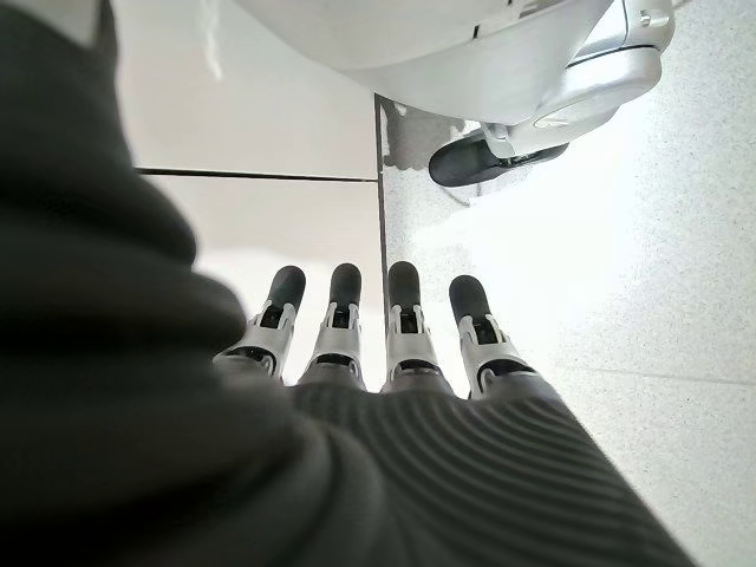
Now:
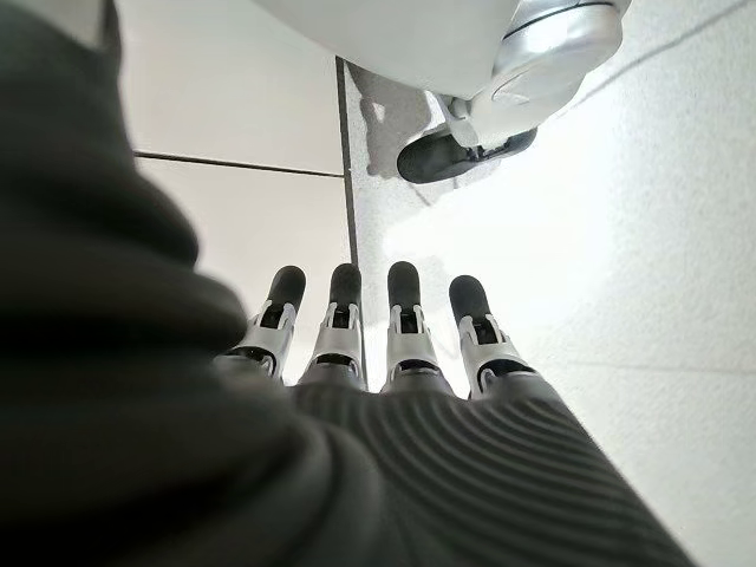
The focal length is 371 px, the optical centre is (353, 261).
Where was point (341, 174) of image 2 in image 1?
[375, 178]
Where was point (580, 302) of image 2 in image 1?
[607, 310]
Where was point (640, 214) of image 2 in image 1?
[673, 223]
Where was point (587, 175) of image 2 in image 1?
[619, 182]
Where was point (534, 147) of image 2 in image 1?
[565, 156]
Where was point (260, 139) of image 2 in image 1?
[302, 149]
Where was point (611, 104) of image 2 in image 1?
[646, 112]
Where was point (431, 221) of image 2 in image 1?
[458, 224]
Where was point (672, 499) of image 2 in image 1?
[692, 507]
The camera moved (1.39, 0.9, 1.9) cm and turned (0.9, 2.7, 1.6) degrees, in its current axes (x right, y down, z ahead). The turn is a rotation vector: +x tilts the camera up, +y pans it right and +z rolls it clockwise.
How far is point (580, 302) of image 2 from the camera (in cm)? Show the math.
Match in image 1: (607, 310)
Lens distortion: too large to triangulate
Depth ~ 53.8 cm
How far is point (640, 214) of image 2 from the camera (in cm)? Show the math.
Match in image 1: (673, 223)
Lens distortion: too large to triangulate
Depth ~ 51.2 cm
